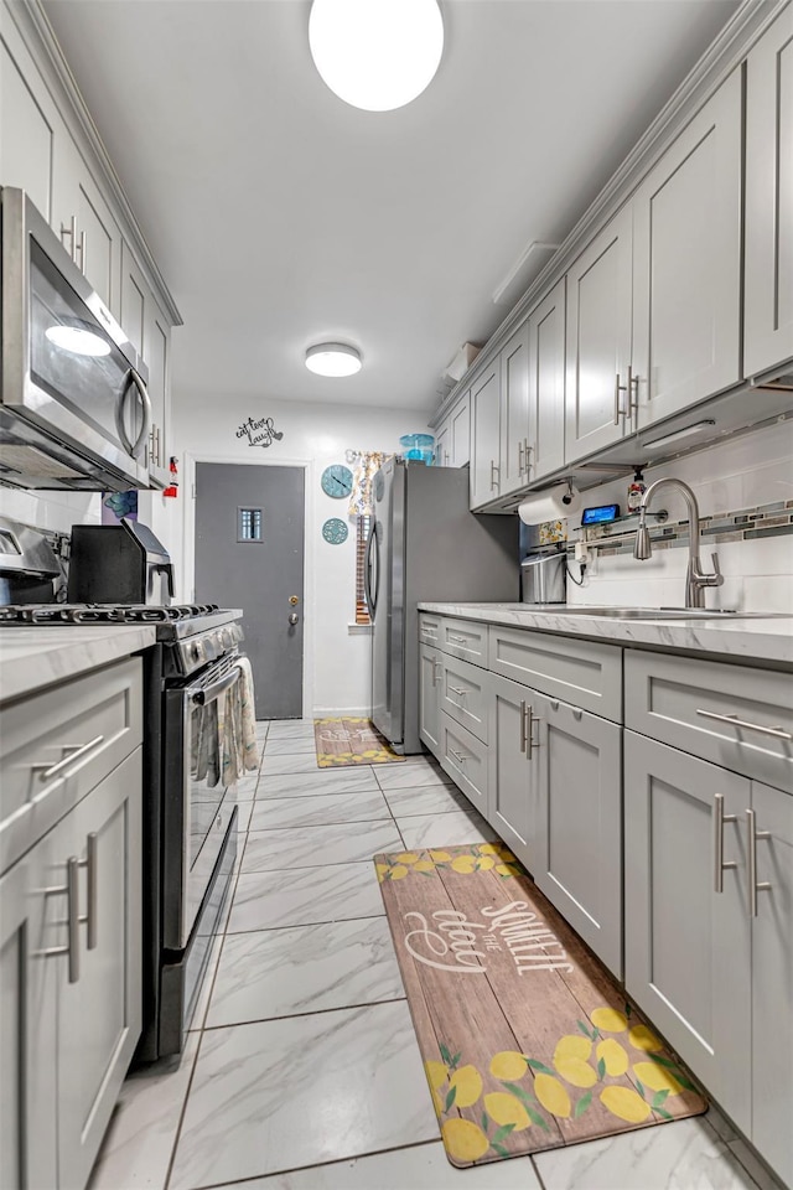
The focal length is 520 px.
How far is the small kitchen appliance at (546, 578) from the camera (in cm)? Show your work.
Opposite edges: (543, 552), (543, 605)
Physical size ≈ 27.6 cm
Size in pixels = 605 - 552 = 53 px
Distance = focal length × physical size / size in pixels = 520 × 27.6 / 53 = 270.8 cm
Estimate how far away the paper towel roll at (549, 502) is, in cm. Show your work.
Opposite edges: (519, 517), (579, 495)
Physical size ≈ 30.4 cm
Size in pixels = √((579 - 519)² + (517 - 495)²) = 64 px
Distance = focal length × physical size / size in pixels = 520 × 30.4 / 64 = 247.0 cm
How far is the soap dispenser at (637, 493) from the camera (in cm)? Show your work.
Opposite edges: (642, 469), (629, 513)
Physical size ≈ 18.1 cm
Size in pixels = √((642 - 629)² + (513 - 469)²) = 46 px
Distance = focal length × physical size / size in pixels = 520 × 18.1 / 46 = 204.6 cm
